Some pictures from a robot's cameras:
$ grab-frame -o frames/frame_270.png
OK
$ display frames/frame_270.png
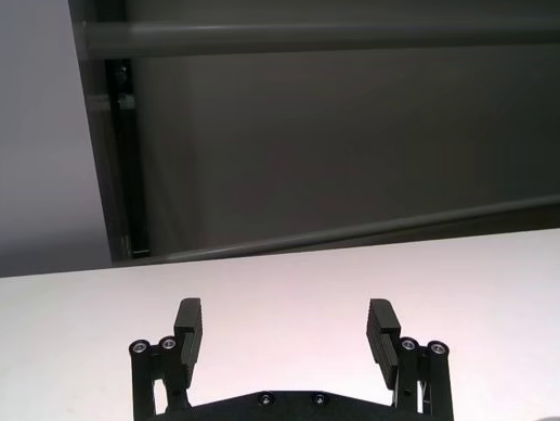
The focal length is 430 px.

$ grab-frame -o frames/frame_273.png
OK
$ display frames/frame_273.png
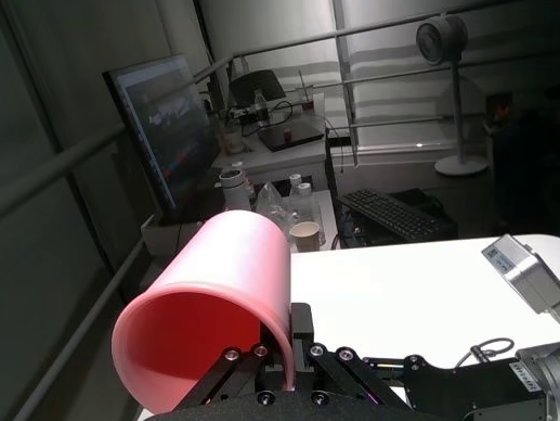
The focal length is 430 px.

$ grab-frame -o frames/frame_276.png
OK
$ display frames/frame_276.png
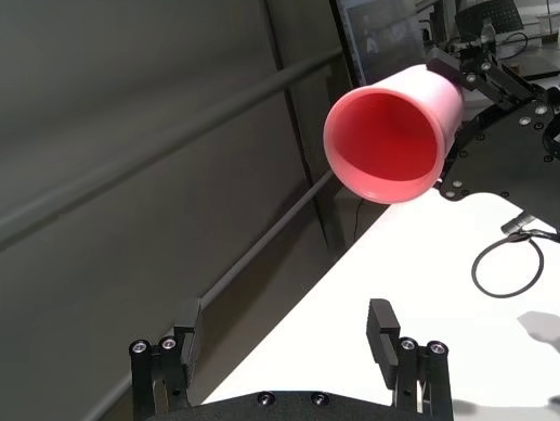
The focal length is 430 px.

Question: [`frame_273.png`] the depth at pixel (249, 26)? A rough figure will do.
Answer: 130 inches.

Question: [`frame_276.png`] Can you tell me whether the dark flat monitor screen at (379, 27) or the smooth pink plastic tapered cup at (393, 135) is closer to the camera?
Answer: The smooth pink plastic tapered cup.

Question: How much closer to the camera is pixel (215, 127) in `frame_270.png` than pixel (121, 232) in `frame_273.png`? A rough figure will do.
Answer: 28 inches.

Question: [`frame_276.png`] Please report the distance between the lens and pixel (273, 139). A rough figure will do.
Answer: 56 inches.

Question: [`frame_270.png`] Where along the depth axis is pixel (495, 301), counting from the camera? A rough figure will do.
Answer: 15 inches.

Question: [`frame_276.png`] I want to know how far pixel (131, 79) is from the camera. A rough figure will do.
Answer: 37 inches.

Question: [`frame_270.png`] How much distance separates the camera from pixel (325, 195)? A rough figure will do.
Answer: 38 inches.

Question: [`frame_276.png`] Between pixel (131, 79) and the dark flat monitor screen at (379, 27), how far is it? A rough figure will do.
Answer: 27 inches.

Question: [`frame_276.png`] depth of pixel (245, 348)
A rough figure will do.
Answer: 54 inches.

